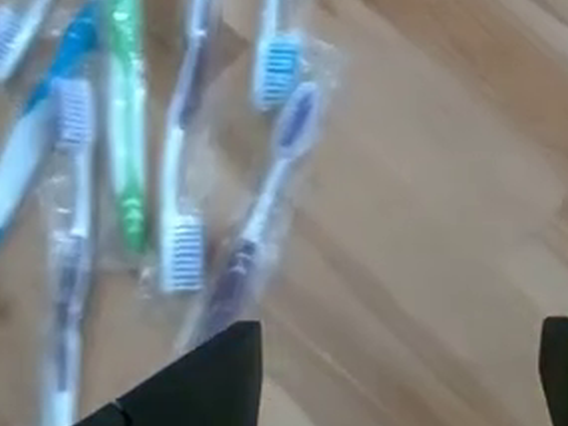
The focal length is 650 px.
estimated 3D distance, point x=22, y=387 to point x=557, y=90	235 mm
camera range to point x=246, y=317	244 mm
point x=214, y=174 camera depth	260 mm
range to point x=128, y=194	261 mm
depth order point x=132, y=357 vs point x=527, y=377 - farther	point x=132, y=357
